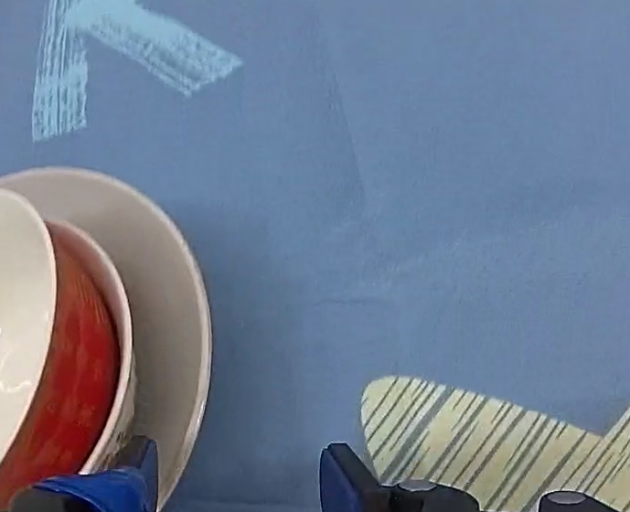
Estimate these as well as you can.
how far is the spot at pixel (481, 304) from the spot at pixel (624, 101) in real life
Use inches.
around 4.2 inches
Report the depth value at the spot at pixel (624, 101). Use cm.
around 25.3 centimetres
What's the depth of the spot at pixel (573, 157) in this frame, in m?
around 0.247 metres
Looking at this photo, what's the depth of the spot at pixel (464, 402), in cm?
around 21.6 centimetres
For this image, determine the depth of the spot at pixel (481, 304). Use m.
around 0.230 metres
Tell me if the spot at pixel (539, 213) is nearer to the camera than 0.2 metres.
no
